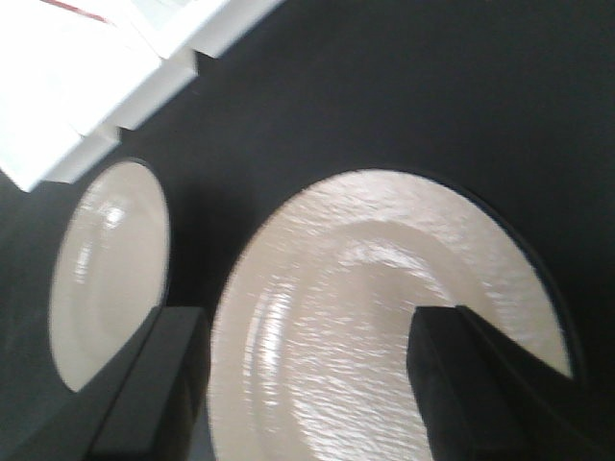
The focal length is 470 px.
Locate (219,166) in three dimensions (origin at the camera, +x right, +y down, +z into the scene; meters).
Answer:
(-0.079, -0.046, 0.433)

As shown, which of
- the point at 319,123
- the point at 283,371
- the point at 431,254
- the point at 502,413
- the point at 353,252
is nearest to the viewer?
the point at 502,413

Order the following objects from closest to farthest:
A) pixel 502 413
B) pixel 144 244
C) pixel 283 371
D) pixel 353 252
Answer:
pixel 502 413
pixel 353 252
pixel 283 371
pixel 144 244

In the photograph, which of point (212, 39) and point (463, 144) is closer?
point (463, 144)

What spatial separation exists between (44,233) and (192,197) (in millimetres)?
339

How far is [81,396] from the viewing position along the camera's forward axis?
8.4cm

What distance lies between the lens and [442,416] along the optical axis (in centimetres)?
8.7

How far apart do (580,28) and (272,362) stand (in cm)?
25.3

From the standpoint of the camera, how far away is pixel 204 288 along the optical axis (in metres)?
0.409

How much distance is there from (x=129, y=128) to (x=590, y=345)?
51.3 centimetres

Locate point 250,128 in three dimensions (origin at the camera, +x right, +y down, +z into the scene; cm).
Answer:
(-4.9, -7.8, 41.5)

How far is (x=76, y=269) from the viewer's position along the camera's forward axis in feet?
1.560

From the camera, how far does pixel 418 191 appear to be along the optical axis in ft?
0.775

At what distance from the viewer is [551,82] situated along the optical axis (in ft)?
0.834

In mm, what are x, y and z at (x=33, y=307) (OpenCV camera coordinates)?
(-360, 119, 634)

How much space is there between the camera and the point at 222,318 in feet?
1.019

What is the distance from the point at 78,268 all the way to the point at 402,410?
1.196 feet

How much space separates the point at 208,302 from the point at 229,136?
14.9cm

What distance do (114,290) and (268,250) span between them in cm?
19.9

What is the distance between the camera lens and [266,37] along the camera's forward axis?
429mm

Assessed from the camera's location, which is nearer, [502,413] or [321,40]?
[502,413]

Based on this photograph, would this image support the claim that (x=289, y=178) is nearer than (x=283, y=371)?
No

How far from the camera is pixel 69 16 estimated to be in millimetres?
536
